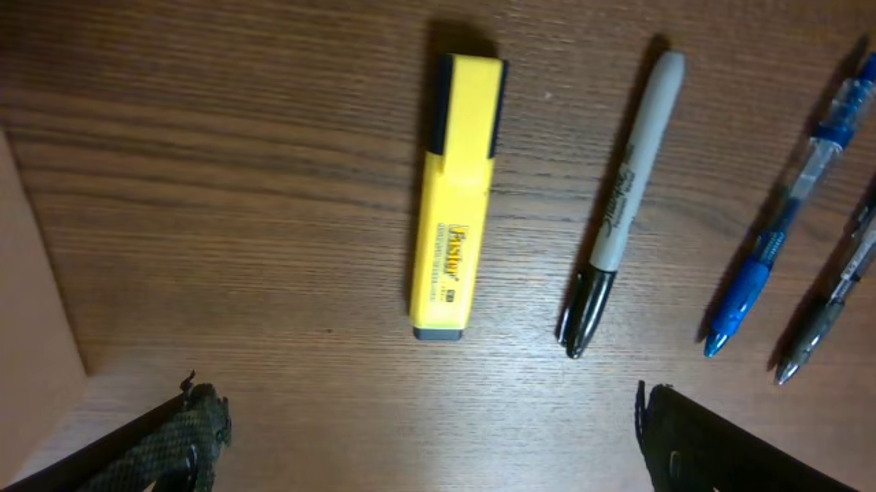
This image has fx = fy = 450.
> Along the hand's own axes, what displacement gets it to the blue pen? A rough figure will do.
Right 16 centimetres, up 4 centimetres, forward 11 centimetres
